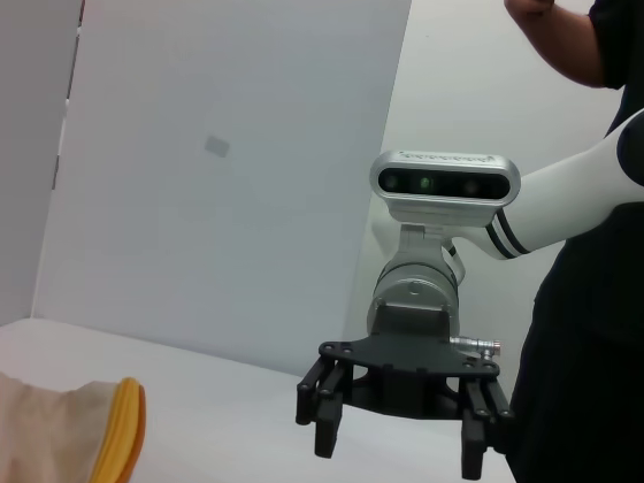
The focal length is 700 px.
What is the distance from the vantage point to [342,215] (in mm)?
879

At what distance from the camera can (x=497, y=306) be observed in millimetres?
1426

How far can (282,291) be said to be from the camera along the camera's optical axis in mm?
894

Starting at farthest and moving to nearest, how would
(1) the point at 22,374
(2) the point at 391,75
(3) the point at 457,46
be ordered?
(3) the point at 457,46, (2) the point at 391,75, (1) the point at 22,374

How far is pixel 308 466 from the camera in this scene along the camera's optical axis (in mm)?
628

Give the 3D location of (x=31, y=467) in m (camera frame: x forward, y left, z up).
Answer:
(0.311, 0.129, -0.100)

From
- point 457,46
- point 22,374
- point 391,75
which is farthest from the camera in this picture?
point 457,46

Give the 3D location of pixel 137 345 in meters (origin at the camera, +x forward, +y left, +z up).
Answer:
(0.888, 0.235, -0.133)

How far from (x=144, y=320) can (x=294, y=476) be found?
388 mm

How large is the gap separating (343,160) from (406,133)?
46.7cm

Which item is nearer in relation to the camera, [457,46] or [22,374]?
[22,374]

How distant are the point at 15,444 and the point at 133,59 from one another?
665 millimetres

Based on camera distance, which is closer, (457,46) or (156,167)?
(156,167)

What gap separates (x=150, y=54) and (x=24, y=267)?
0.315 m

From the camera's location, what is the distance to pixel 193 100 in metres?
0.881

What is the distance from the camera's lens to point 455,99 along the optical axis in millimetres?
1296

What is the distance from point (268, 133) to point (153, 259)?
22.2 cm

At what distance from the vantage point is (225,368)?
862mm

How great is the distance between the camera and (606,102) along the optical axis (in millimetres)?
1282

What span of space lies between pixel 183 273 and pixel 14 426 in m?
0.586

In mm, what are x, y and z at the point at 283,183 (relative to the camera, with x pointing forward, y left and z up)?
(880, 49, 73)

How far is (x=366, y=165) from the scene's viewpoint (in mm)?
870

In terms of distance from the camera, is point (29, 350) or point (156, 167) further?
point (156, 167)
